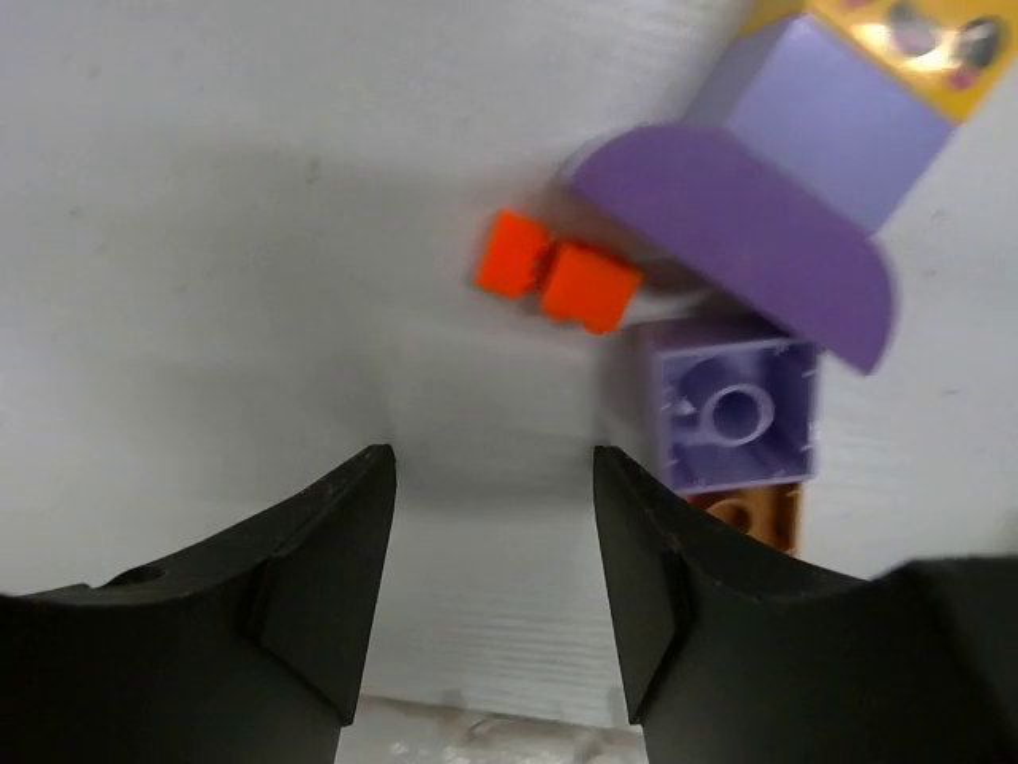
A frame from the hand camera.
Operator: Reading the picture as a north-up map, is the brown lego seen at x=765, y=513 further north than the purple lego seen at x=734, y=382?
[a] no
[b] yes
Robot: [a] no
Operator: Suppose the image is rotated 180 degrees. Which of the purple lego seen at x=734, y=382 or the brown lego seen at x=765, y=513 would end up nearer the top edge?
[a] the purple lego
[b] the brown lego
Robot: [b] the brown lego
